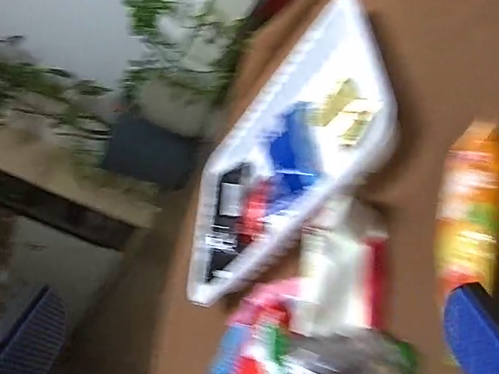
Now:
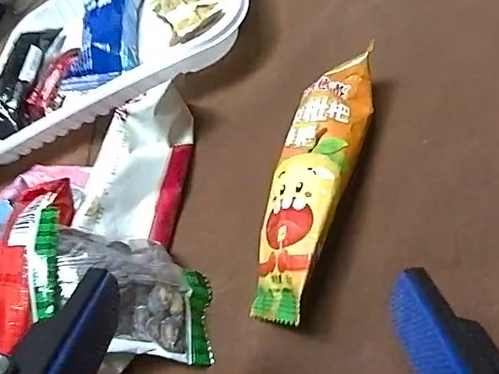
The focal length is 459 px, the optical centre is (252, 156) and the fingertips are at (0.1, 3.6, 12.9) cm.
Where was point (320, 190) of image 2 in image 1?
[477, 252]
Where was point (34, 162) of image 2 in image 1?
[257, 282]
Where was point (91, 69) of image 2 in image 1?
[284, 192]
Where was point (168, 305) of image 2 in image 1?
out of view
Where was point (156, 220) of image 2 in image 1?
[368, 308]
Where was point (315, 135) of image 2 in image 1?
[460, 205]
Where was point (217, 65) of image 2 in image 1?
[386, 161]
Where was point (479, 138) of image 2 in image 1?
out of view
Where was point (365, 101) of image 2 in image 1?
out of view
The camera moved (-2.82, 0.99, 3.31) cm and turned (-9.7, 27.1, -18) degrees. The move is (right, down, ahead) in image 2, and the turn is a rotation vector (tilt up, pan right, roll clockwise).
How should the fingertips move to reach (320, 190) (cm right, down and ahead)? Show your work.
Match in image 1: (477, 252)
Lens distortion: too large to triangulate
Estimated depth ≈ 15.5 cm
Right of the camera = (x − centre x) × depth / focal length = (320 − 252) × 15.5 / 459 = 2.3 cm
Down from the camera = (y − centre y) × depth / focal length = (190 − 156) × 15.5 / 459 = 1.1 cm
Offset = (right, down, depth) − fingertips = (2.3, 1.1, 15.5) − (0.1, 3.6, 12.9) = (2.2, -2.5, 2.6) cm
Between the fingers? no
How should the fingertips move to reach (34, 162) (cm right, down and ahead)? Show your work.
Match in image 1: (257, 282)
Lens distortion: too large to triangulate
Estimated depth ≈ 31.2 cm
Right of the camera ≈ -16.1 cm
Down from the camera ≈ 0.4 cm
Offset = (right, down, depth) − fingertips = (-16.1, 0.4, 31.2) − (0.1, 3.6, 12.9) = (-16.2, -3.2, 18.3) cm
Between the fingers? no
